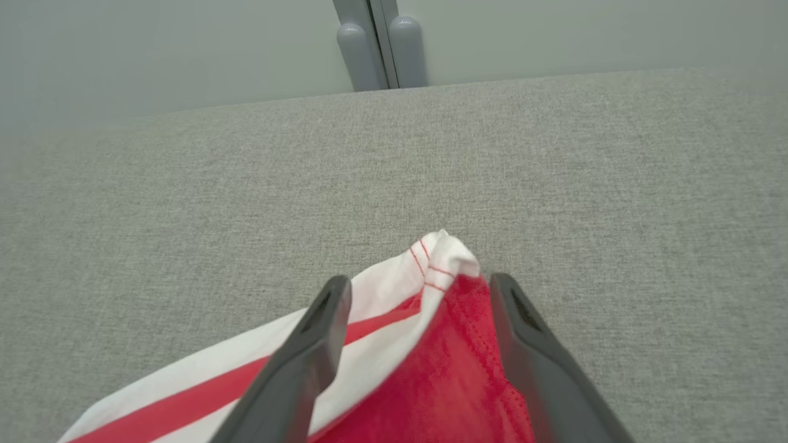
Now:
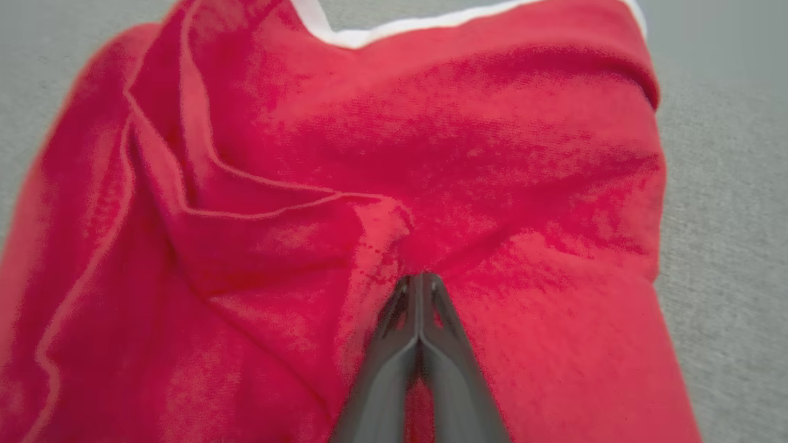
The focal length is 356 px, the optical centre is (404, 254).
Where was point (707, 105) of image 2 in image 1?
[514, 226]
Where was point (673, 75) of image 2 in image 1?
[474, 183]
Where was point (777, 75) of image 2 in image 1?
[599, 108]
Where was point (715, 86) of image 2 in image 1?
[523, 180]
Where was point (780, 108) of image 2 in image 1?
[602, 180]
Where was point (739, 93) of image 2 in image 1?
[552, 176]
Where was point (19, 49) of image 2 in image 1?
out of view
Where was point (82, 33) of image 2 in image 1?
out of view
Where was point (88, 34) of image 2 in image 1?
out of view
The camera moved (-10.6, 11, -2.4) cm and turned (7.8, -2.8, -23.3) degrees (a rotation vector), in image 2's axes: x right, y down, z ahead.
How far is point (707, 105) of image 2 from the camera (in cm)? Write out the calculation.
Same point in image 1: (514, 226)
Lens distortion: too large to triangulate
Estimated depth ≈ 18.2 cm
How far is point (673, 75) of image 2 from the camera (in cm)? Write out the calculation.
Same point in image 1: (474, 183)
Lens distortion: small
Corrected for the turn = (474, 183) rotated by (-7.8, 2.8, 23.3) degrees = (504, 267)
Shift in y = 267 - 75 = 192 px
Pixels from centre = 267 - 254 = 13 px
Depth = (focal length · move down - pixels from centre · move ahead) / shift = (356 · 11 - 13 · (-2.4)) / 192 = (3916 - (-31.2)) / 192 = 3947.2 / 192 = 20.6 cm
